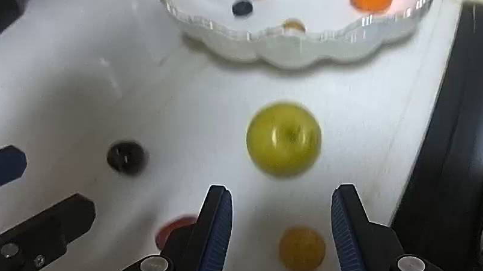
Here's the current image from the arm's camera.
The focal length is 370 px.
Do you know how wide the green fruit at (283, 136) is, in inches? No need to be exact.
Something like 2 inches.
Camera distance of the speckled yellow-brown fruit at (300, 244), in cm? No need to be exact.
19 centimeters, roughly.
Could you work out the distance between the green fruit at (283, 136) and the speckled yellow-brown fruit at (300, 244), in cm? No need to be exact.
It's about 7 centimeters.
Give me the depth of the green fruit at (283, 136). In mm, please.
I'd estimate 223 millimeters.
